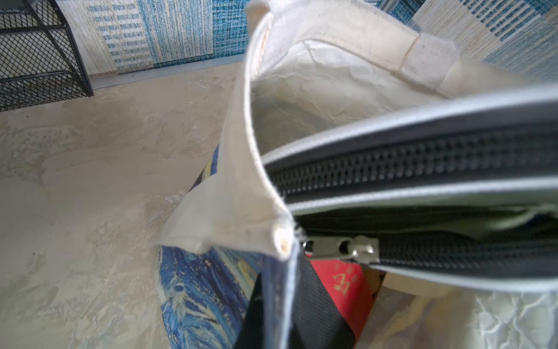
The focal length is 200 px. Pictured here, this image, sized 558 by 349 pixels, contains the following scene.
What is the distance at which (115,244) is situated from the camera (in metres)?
0.266

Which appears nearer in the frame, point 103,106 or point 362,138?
point 362,138

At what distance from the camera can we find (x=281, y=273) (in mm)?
61

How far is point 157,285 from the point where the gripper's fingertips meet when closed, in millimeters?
242

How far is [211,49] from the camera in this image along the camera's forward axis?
446 millimetres

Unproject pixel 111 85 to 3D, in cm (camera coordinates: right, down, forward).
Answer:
(-28.2, -14.0, 34.6)

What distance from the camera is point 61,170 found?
28.1cm

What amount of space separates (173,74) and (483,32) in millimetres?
745

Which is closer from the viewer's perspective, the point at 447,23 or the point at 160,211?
the point at 160,211

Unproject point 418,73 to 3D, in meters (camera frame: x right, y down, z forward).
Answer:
(0.112, -0.068, 0.147)

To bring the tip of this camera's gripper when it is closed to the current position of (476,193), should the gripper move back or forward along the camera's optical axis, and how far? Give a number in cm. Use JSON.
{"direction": "back", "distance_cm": 4.3}

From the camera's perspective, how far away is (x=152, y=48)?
1.236 ft

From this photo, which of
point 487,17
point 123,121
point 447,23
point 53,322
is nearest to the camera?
point 53,322

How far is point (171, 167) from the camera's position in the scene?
12.67 inches

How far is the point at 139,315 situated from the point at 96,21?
1.332 ft

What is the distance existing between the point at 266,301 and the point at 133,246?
0.933 feet

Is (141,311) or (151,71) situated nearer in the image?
(141,311)

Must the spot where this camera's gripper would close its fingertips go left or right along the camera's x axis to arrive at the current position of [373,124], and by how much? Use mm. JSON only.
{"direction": "right", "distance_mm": 30}

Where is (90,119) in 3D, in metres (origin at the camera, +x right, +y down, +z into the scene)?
(-0.293, -0.076, 0.317)

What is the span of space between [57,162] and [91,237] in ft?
0.392

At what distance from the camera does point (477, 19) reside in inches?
19.15

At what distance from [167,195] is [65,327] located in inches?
6.84

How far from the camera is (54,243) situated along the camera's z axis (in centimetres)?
24.9

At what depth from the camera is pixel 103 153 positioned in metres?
0.304

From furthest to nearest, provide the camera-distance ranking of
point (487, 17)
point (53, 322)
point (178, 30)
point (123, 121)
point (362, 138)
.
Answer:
point (487, 17) → point (178, 30) → point (123, 121) → point (53, 322) → point (362, 138)

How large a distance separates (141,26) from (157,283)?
15.42 inches

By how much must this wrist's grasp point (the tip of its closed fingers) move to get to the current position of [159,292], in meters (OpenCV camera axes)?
(-0.145, 0.101, 0.160)
